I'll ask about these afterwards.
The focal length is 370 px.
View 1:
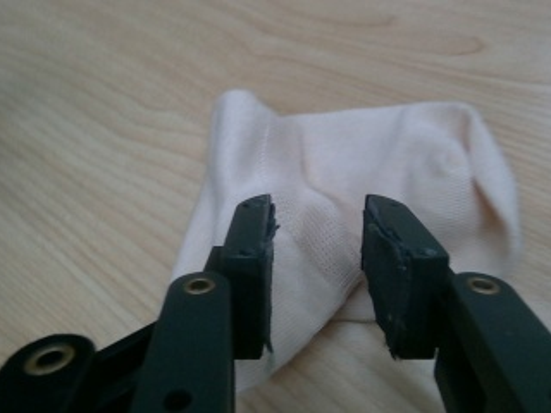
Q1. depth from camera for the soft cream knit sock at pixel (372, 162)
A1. 11.0 cm

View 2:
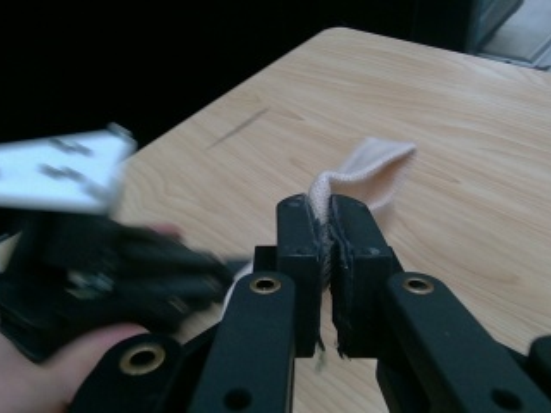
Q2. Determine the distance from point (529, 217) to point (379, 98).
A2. 19.6 cm

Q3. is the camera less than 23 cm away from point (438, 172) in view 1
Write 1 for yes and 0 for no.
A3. 1

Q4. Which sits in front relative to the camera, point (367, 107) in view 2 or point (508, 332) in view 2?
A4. point (508, 332) in view 2

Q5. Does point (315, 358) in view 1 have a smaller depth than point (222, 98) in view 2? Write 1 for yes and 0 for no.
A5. 1

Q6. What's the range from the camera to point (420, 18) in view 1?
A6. 16.9 cm

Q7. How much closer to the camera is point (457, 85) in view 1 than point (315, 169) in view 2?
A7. 20.4 cm

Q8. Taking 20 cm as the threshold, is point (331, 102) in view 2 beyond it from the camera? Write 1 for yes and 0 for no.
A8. 1

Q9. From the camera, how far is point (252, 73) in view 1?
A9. 17.7 cm

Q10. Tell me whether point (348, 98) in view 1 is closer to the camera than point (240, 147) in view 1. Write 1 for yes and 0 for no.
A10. 0

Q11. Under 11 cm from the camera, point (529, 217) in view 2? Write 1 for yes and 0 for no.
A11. 0

